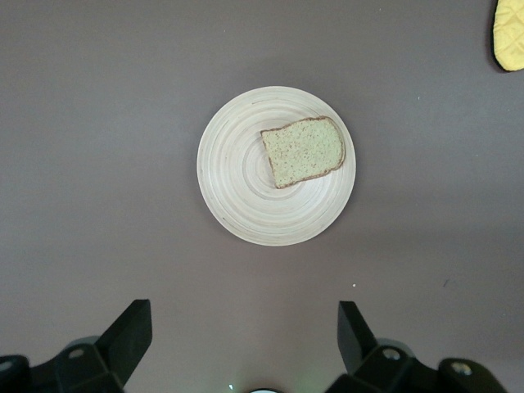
Is the plate at column 264, row 214 more than 5 in wide, edge to edge?
yep
Measure the width of the bread at column 304, row 149 from the image. In inches, please.
5.6
